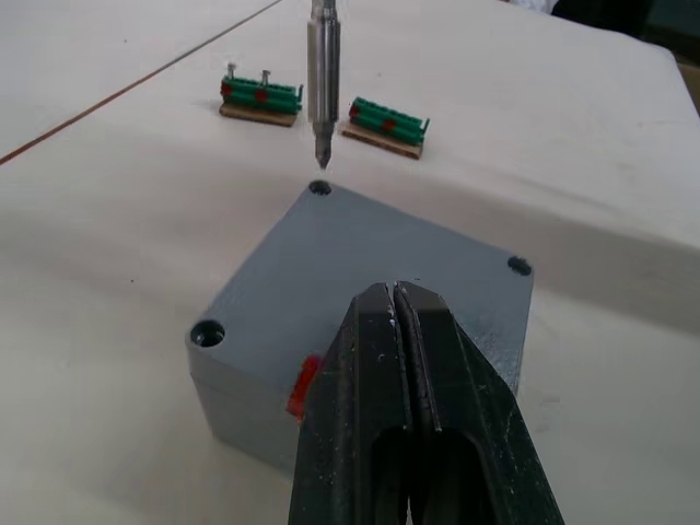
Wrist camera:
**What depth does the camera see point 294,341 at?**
11 cm

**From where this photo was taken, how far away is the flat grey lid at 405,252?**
13 cm

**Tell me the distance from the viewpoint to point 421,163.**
27 cm

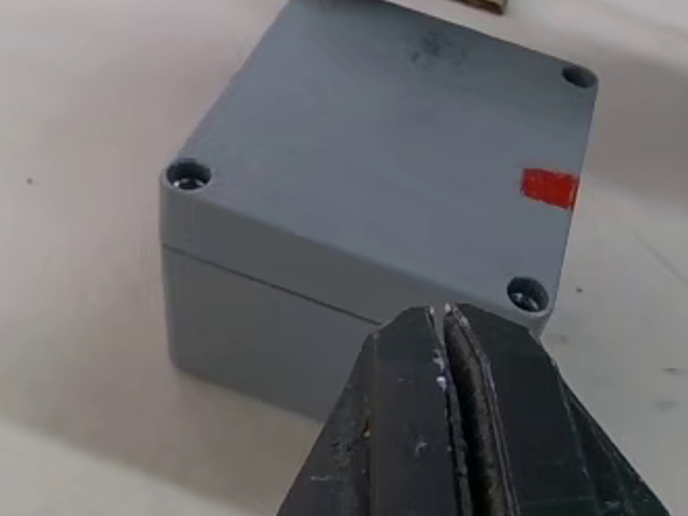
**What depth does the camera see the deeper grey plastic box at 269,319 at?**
16 cm

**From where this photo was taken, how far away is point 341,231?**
14 cm

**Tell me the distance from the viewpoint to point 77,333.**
18 cm

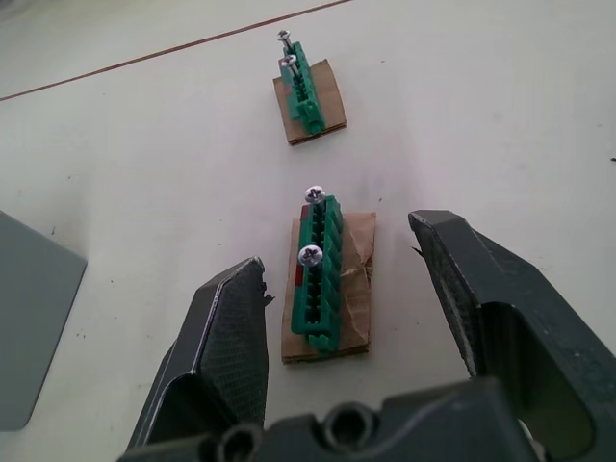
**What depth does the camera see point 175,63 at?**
21 cm

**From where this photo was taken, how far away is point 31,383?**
13 cm

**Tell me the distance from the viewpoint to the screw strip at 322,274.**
9 cm

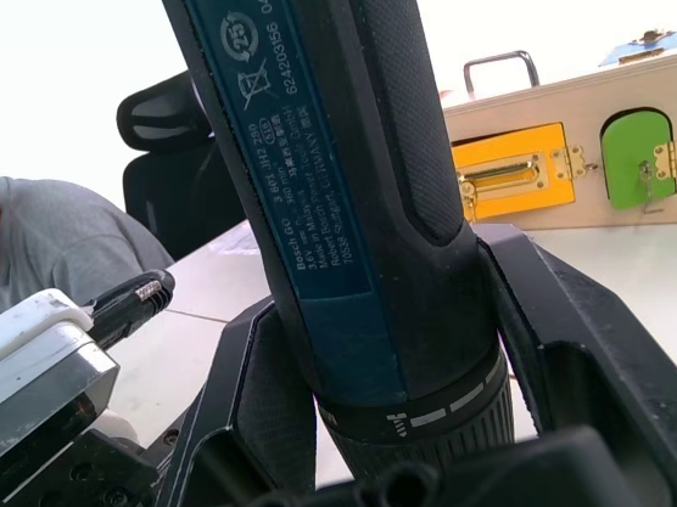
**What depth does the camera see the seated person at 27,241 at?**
91 cm

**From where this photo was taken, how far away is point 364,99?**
6 cm

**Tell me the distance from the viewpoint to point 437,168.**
7 cm

